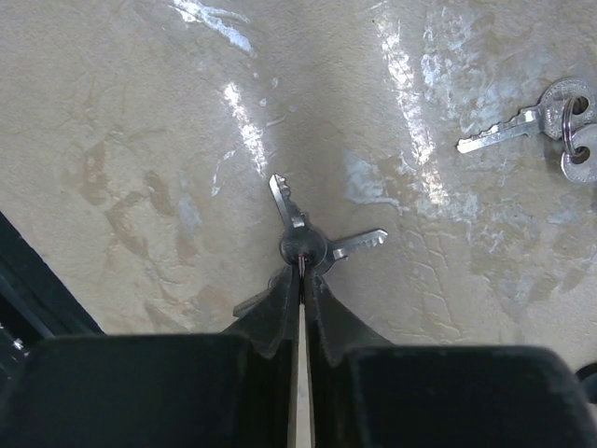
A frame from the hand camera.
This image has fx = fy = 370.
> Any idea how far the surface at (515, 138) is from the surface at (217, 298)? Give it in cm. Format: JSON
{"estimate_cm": 13.4}
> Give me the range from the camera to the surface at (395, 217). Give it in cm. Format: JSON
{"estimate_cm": 14.3}
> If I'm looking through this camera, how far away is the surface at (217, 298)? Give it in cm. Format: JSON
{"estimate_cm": 16.4}
